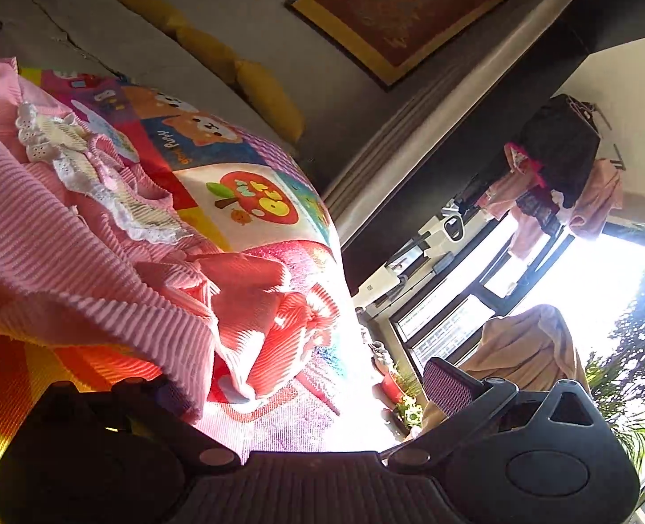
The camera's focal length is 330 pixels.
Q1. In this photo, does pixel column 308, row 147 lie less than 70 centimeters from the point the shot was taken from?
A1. no

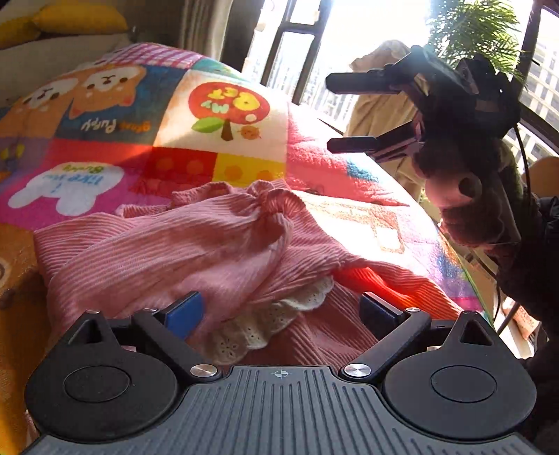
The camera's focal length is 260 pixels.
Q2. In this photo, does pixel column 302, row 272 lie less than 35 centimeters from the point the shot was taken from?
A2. yes

